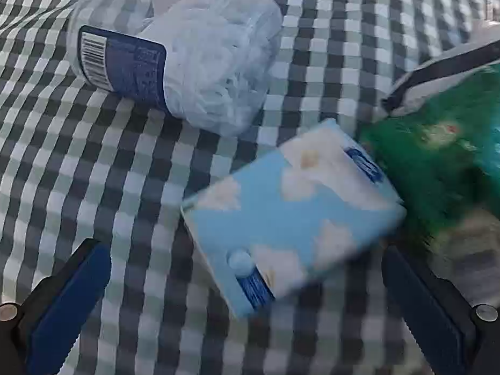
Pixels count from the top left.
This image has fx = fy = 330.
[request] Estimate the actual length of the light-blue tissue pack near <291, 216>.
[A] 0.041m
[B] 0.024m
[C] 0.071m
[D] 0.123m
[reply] C
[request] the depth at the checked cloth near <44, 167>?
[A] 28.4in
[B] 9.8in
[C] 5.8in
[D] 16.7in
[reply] C
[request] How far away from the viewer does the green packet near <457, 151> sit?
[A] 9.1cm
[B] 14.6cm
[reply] A
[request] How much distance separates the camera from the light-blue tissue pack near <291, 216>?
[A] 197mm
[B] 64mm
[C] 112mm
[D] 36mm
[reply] C
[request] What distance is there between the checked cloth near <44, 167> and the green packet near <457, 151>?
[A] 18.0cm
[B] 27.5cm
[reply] A
